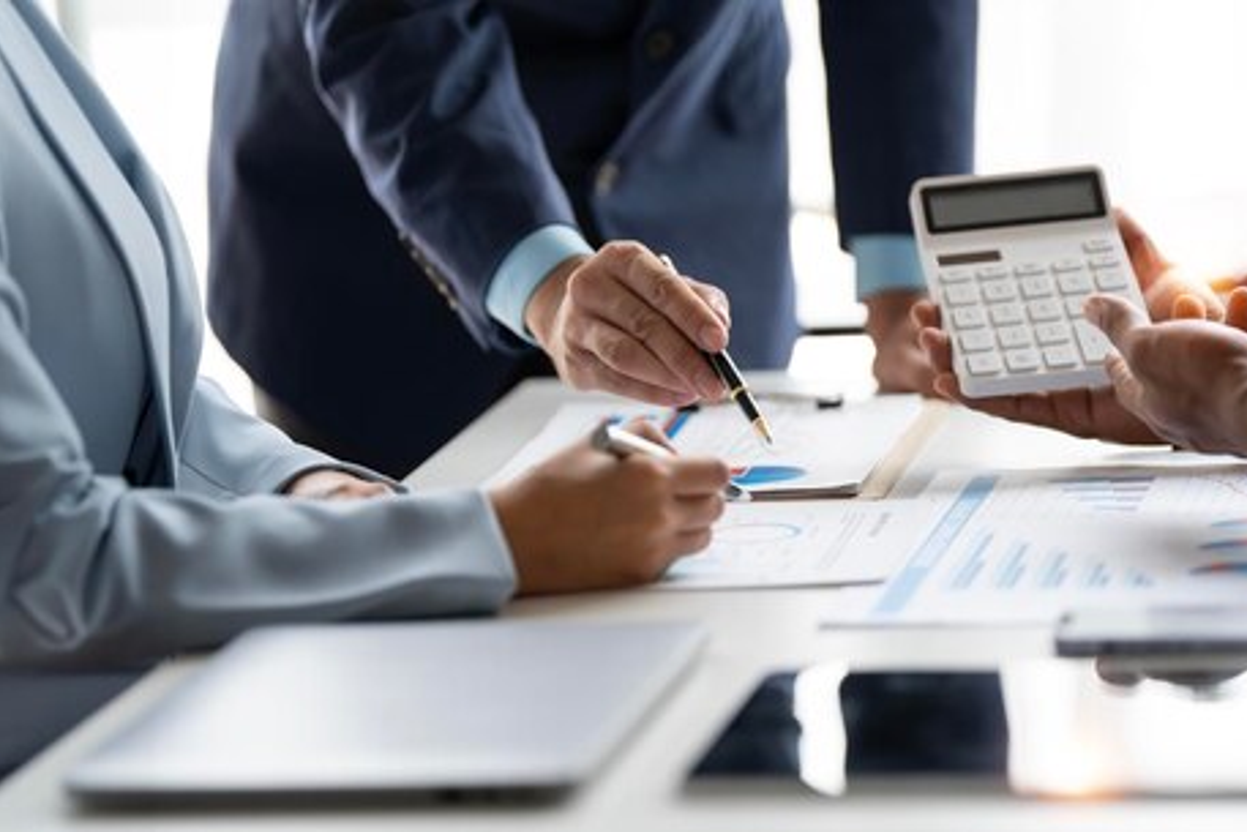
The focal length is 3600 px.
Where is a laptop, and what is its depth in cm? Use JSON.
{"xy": [394, 713], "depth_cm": 134.5}
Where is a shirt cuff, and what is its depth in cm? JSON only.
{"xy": [530, 274], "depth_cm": 196.5}
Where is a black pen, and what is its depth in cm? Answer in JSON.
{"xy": [735, 385], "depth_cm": 182.1}
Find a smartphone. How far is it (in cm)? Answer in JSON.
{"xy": [1226, 628], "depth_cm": 142.2}
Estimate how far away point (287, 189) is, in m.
2.182
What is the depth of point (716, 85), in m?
2.175
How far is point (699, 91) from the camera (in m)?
2.143
